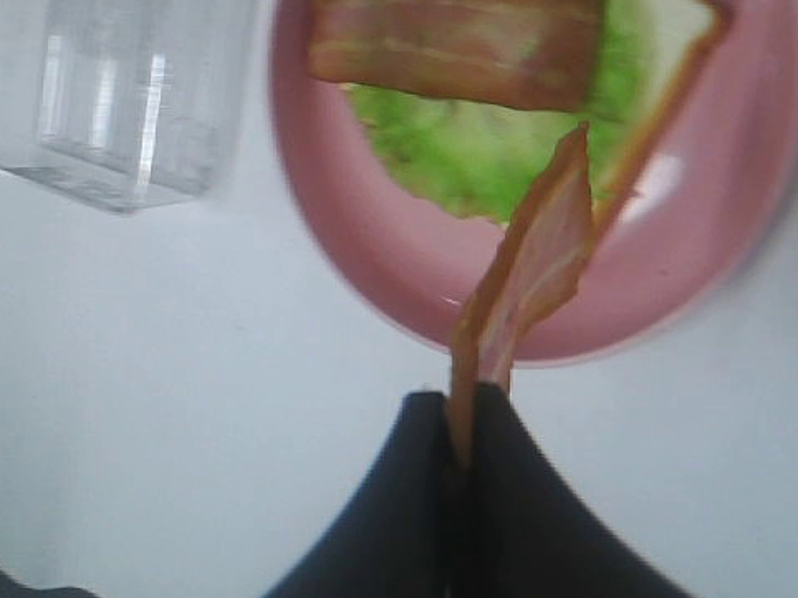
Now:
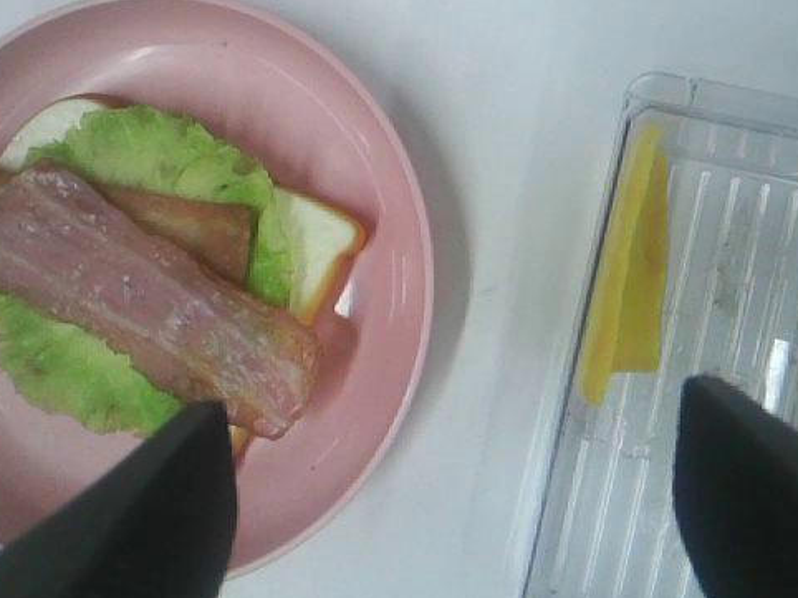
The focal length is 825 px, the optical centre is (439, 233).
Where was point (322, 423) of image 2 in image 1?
[667, 228]
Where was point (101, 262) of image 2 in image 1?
[453, 55]
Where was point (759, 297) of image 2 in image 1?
out of view
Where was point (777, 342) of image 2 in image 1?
out of view
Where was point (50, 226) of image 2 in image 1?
[408, 22]
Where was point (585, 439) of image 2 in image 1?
out of view
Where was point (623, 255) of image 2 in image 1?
out of view
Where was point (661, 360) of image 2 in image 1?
out of view
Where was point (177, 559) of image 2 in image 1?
on the gripper
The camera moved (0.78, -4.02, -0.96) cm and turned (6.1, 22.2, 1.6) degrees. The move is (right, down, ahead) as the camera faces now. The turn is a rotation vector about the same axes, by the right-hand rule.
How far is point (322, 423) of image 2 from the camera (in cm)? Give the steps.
Match in image 1: (667, 228)
Lens distortion: small
With the camera's turn undone = (667, 228) rotated by (-6.1, -22.2, -1.6) degrees = (342, 314)
Disparity in y = 314 - 423 = -109 px
Pixels from centre = 314 - 233 = 81 px
Depth = (focal length · move down - pixels from centre · move ahead) / disparity = (825 · (-4.02) - 81 · (-0.96)) / (-109) = (-3316.5 - (-77.76)) / (-109) = -3238.74 / (-109) = 29.7 cm
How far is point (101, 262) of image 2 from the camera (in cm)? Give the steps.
Match in image 1: (453, 55)
Lens distortion: small
With the camera's turn undone = (453, 55) rotated by (-6.1, -22.2, -1.6) degrees = (117, 141)
Disparity in y = 141 - 262 = -121 px
Pixels from centre = 141 - 233 = -92 px
Depth = (focal length · move down - pixels from centre · move ahead) / disparity = (825 · (-4.02) - (-92) · (-0.96)) / (-121) = (-3316.5 - 88.32) / (-121) = -3404.82 / (-121) = 28.1 cm
